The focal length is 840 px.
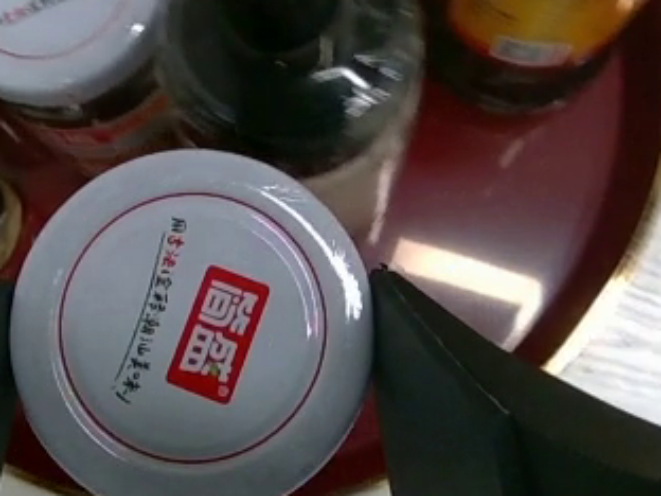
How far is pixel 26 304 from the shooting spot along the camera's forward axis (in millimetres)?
131

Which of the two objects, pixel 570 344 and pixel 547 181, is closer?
pixel 570 344

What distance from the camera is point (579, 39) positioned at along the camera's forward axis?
0.749 ft

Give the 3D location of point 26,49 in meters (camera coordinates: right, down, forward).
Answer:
(-0.073, -0.048, 0.190)

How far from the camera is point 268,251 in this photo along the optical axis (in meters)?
0.138

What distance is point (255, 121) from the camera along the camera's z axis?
0.561 ft

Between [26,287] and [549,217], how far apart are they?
19.3cm

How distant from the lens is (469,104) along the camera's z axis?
281 mm

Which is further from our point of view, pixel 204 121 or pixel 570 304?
pixel 570 304

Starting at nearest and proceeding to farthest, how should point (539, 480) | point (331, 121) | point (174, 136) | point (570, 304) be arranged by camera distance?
point (539, 480), point (331, 121), point (174, 136), point (570, 304)

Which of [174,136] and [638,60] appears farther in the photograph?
[638,60]

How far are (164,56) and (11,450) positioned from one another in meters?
0.140

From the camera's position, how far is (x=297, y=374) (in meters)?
0.136

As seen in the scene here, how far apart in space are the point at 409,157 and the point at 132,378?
173 mm

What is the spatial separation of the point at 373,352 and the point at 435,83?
16.3cm

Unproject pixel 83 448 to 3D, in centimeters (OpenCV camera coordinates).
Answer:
(-3.9, 3.1, 12.9)

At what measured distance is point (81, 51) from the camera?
0.191 metres

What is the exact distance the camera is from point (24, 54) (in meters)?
0.190

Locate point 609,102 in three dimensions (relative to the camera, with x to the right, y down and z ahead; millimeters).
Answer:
(92, -49, 289)

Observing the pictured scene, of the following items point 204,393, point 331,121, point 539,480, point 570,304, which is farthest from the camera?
point 570,304

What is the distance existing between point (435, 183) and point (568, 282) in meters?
0.052

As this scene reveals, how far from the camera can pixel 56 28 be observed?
0.192m
